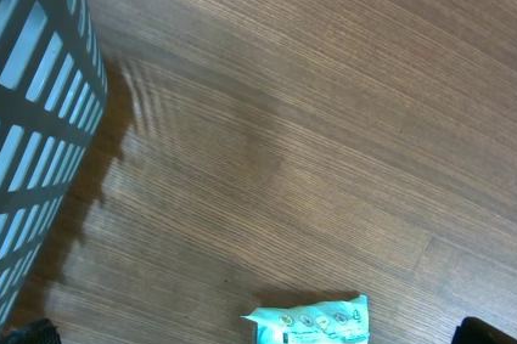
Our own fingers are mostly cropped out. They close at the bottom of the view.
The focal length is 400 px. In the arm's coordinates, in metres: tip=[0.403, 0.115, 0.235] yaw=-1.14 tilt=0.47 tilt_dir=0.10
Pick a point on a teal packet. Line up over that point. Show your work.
Teal packet: pixel (309, 340)
Spot straight below the gripper: (211, 236)
Offset right in the picture ~ 0.076 m
Offset up in the picture ~ -0.081 m
Picture right, in the arm's axes = (cos(yaw), sin(yaw)) = (cos(-1.14), sin(-1.14)) = (0.418, -0.909)
Picture up, in the arm's axes = (-sin(yaw), cos(yaw)) = (0.909, 0.418)
Move = offset right * picture right + offset up * picture up = 0.076 * (0.418, -0.909) + (-0.081) * (0.909, 0.418) = (-0.042, -0.103) m
New position = tip + move = (0.403, 0.115) + (-0.042, -0.103) = (0.361, 0.012) m
Length of the move = sqrt((-0.042)**2 + (-0.103)**2) = 0.111 m
Lined up before moving (within 0.02 m)? 0.111 >= 0.02, so no
